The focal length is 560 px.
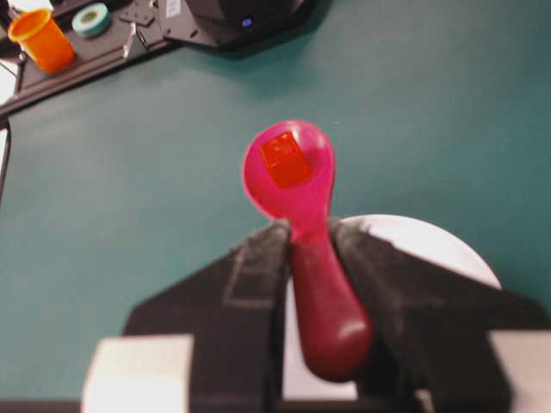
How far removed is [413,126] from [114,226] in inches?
11.07

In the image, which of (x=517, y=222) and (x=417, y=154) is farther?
(x=417, y=154)

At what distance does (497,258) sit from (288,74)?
283mm

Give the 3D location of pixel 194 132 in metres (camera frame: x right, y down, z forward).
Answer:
(-0.077, -0.081, 0.555)

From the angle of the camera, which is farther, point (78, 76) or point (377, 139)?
point (78, 76)

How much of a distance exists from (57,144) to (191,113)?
16.1cm

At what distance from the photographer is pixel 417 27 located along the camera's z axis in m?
0.543

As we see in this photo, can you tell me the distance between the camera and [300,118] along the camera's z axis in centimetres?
52.0

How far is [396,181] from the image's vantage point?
446 millimetres

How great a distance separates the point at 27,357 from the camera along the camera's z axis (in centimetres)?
46.0

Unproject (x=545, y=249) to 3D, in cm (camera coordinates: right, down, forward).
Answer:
(18.4, 2.4, 37.7)

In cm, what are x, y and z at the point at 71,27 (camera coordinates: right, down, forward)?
(-27.2, -25.3, 75.6)

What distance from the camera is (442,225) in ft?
1.347

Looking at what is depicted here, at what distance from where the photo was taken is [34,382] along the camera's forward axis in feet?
1.457

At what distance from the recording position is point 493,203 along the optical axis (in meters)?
0.408

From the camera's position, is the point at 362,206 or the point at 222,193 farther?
the point at 222,193

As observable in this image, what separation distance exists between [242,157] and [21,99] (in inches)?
13.35

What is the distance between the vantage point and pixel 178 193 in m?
0.513

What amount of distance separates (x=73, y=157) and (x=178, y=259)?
205mm

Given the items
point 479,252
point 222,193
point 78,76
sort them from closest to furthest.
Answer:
point 479,252, point 222,193, point 78,76

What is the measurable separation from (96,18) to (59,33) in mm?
60

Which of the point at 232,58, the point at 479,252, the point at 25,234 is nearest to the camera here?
the point at 479,252

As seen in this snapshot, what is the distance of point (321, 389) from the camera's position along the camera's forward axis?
1.144 ft
